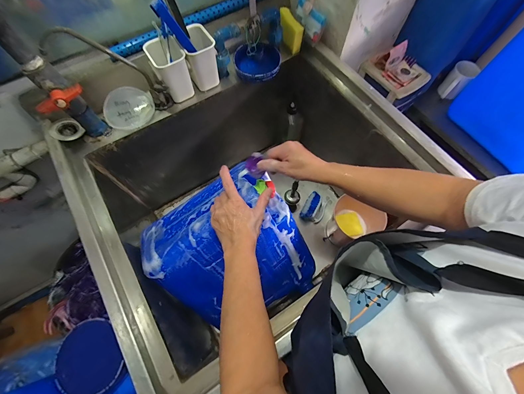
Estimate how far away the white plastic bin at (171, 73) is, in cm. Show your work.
Endpoints: (156, 37), (187, 99)
Actual size ≈ 16.1 cm
Size in the image = √((187 − 156)² + (99 − 37)²) = 69 px
Focal length ≈ 250 px
Depth = focal length × actual size ÷ size in the image = 250 × 16.1 ÷ 69 = 58.3 cm
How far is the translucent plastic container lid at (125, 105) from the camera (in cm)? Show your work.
Endpoints: (102, 108), (155, 108)
Actual size ≈ 12.7 cm
Size in the image = 155 − 102 = 53 px
Depth = focal length × actual size ÷ size in the image = 250 × 12.7 ÷ 53 = 59.9 cm
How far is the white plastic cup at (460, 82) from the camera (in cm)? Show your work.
Endpoints: (440, 97), (475, 63)
Actual size ≈ 17.1 cm
Size in the image = √((475 − 440)² + (97 − 63)²) = 49 px
Depth = focal length × actual size ÷ size in the image = 250 × 17.1 ÷ 49 = 87.2 cm
